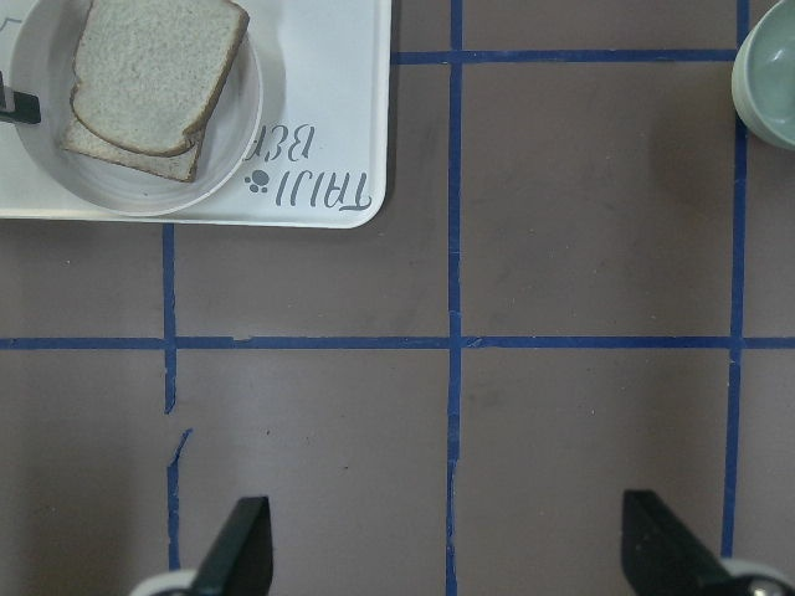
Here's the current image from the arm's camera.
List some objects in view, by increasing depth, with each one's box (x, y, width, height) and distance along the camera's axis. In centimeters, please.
1. bread slice: [71, 0, 177, 156]; 44.1 cm
2. light green bowl: [732, 0, 63, 150]; 46.0 cm
3. bread slice: [62, 117, 142, 66]; 46.2 cm
4. white plate: [10, 0, 253, 216]; 46.6 cm
5. white tray: [0, 0, 391, 228]; 48.6 cm

